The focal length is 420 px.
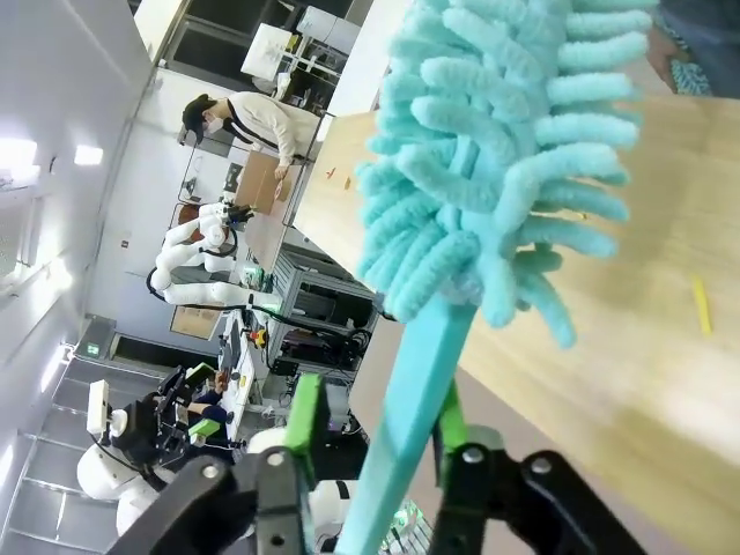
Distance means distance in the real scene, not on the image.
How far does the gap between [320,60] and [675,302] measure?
5311mm

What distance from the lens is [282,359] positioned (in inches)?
93.20

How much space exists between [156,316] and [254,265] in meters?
4.104

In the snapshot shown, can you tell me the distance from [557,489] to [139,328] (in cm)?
667.4

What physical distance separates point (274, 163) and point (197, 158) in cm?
393.6

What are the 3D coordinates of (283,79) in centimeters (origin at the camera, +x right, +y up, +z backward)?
(-97.2, 234.4, -428.9)

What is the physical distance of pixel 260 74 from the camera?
4.314m

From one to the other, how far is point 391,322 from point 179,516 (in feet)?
3.043

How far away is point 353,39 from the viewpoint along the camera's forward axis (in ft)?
14.178

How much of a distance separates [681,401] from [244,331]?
2687 mm

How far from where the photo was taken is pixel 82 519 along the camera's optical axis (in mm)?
2422

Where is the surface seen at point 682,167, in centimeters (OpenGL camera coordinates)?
(15.4, 5.8, -15.8)

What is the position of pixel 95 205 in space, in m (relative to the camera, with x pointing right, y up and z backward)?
(-3.475, 1.013, -4.432)

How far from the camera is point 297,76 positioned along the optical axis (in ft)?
14.668

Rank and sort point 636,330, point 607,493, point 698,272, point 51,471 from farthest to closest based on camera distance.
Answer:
point 51,471 → point 607,493 → point 636,330 → point 698,272

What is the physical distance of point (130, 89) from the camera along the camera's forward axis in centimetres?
415.6

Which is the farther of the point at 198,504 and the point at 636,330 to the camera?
the point at 636,330

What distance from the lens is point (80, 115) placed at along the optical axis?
2.828 m

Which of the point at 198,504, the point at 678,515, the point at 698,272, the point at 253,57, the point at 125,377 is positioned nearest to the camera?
the point at 198,504

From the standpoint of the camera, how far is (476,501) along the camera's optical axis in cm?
8.4

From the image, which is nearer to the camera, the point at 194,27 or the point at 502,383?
the point at 502,383

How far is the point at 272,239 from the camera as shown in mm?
2183

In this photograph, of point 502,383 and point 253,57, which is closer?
point 502,383
